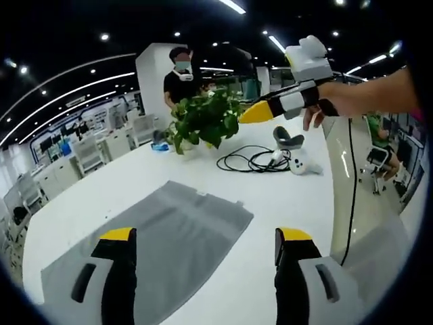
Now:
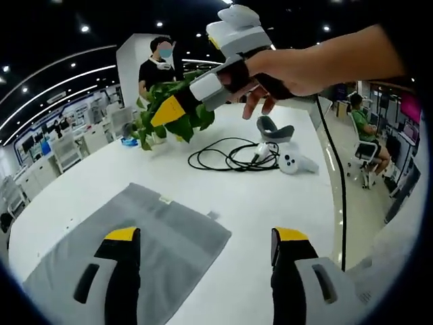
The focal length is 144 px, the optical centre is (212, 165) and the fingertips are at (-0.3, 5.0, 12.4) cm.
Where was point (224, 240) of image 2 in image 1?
[249, 219]
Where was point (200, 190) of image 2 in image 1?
[229, 186]
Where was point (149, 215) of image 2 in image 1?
[188, 204]
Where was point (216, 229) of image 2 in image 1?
[242, 212]
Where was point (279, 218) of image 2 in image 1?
[289, 209]
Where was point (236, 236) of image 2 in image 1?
[257, 217]
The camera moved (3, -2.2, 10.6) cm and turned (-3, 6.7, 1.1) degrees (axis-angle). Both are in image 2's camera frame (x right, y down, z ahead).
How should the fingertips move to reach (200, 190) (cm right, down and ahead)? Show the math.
In image 1: (229, 186)
Lens distortion: small
Without the rotation = (229, 186) rotated by (3, -6.7, -1.1) degrees = (212, 178)
Disparity in x = 212 - 200 = 12 px
Pixels from centre = 212 - 212 = 0 px
Depth = (focal length * move right - pixels from centre * move ahead) / disparity = (144 * 3 - 0 * 10.6) / 12 = (432 - 0) / 12 = 432 / 12 = 36.0 cm
Right of the camera = (x - centre x) * depth / focal length = (200 - 212) * 36.0 / 144 = -3.0 cm
Down from the camera = (y - centre y) * depth / focal length = (190 - 165) * 36.0 / 144 = 6.2 cm
Offset = (right, down, depth) - fingertips = (-3.0, 6.2, 36.0) - (-0.3, 5.0, 12.4) = (-2.7, 1.2, 23.6) cm
Between the fingers? no
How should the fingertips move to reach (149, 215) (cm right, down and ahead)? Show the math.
In image 1: (188, 204)
Lens distortion: too large to triangulate
Depth by eye ≈ 29.5 cm
Right of the camera ≈ -14.7 cm
Down from the camera ≈ 11.5 cm
Offset = (right, down, depth) - fingertips = (-14.7, 11.5, 29.5) - (-0.3, 5.0, 12.4) = (-14.4, 6.5, 17.1) cm
Between the fingers? no
